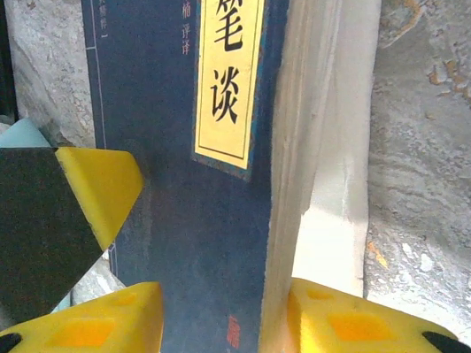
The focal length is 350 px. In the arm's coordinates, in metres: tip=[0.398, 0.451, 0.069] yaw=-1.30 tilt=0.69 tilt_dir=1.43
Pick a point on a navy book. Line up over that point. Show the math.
Navy book: pixel (154, 130)
Going straight down, the gripper lands at: (249, 275)
Gap right in the image ≈ -0.049 m
Gap up in the image ≈ 0.041 m
Image right, in the arm's axes = (cos(yaw), sin(yaw)) = (cos(-1.30), sin(-1.30)) = (0.267, -0.964)
Image up, in the arm's axes = (-sin(yaw), cos(yaw)) = (0.964, 0.267)
Move = gap right * image right + gap up * image up = -0.049 * (0.267, -0.964) + 0.041 * (0.964, 0.267) = (0.026, 0.058) m
Goal = tip + move = (0.398, 0.451) + (0.026, 0.058) = (0.424, 0.509) m
Length of the move = sqrt(0.026^2 + 0.058^2) = 0.064 m
Lined up to begin with (within 0.02 m)? 0.064 >= 0.02, so no
